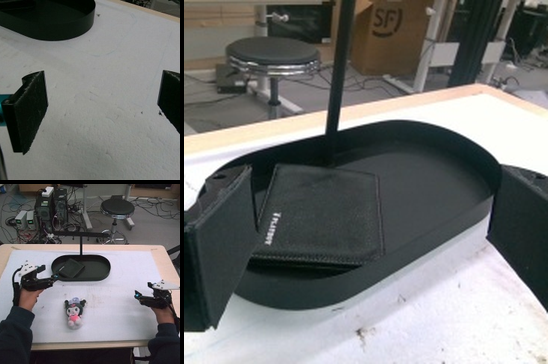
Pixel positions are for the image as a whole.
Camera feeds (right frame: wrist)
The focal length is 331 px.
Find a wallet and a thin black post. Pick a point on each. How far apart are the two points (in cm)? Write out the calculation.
Wallet: at (322, 217), depth: about 26.1 cm
Thin black post: at (339, 75), depth: about 28.8 cm
Gap across the image: about 12.2 cm
Depth gap = 28.8 - 26.1 = 2.7 cm
Straight-line distance = sqrt(gap across the image^2 + depth gap^2) = sqrt(12.2^2 + 2.7^2) = 12.5 cm
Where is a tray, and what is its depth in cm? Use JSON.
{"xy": [462, 163], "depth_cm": 37.1}
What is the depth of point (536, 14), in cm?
330.2
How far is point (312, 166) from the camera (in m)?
0.312
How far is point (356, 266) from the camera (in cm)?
22.8
